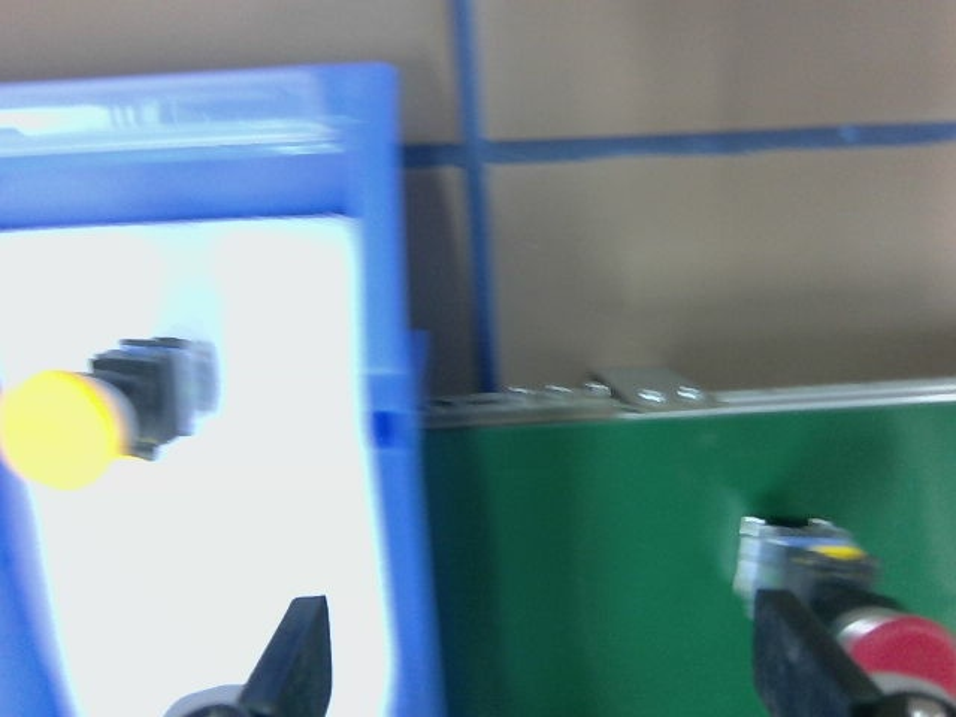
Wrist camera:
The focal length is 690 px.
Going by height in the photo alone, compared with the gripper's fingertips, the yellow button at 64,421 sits higher.
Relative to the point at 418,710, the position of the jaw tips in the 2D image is higher.
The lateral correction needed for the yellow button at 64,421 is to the left.
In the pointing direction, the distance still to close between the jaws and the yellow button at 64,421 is 0.054 meters.
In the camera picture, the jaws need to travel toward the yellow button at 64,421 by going up.
